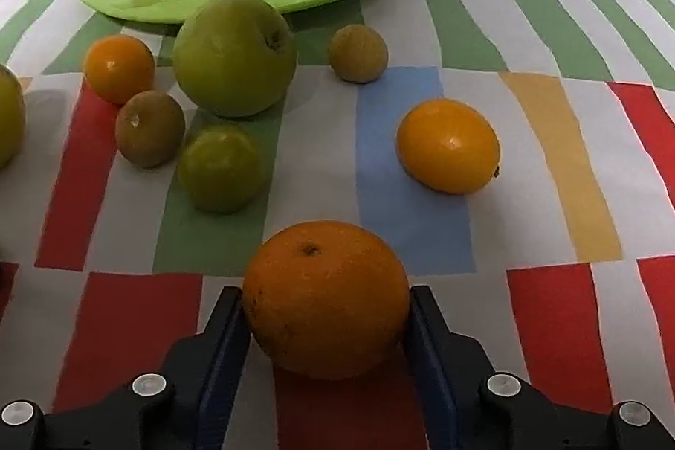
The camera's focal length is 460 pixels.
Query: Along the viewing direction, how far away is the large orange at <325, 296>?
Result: about 9.6 cm
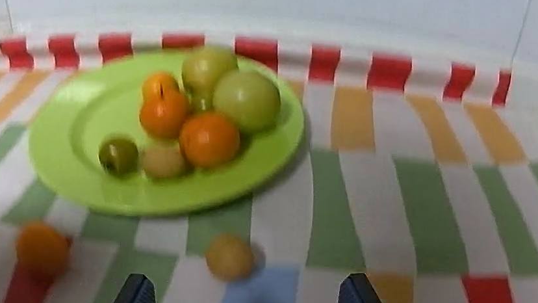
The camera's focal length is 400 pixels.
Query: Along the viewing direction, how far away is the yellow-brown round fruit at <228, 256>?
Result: about 20.4 cm
